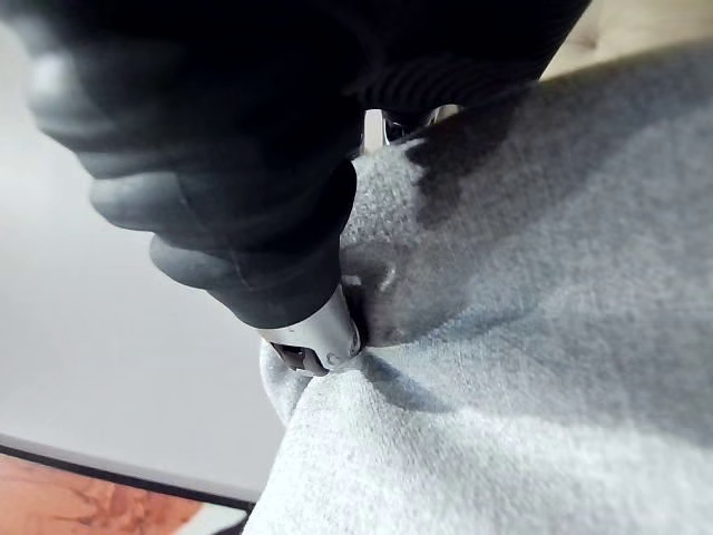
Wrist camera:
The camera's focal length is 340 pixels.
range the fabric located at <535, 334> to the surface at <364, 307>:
0.043 metres
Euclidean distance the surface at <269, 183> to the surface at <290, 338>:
0.042 metres
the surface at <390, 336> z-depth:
0.094 metres
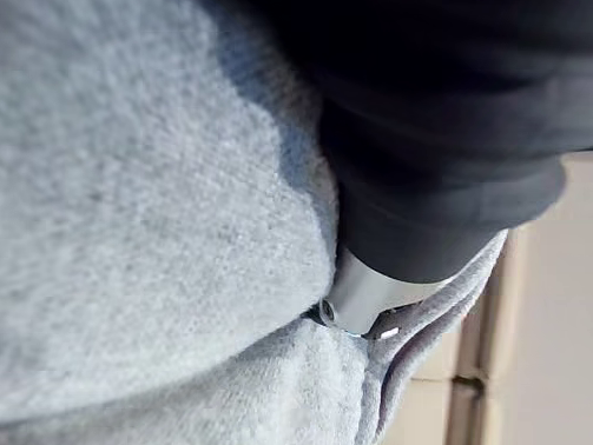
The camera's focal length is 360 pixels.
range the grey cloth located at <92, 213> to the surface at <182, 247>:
0.015 metres
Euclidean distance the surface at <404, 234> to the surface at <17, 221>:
0.067 metres
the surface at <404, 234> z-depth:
0.076 metres
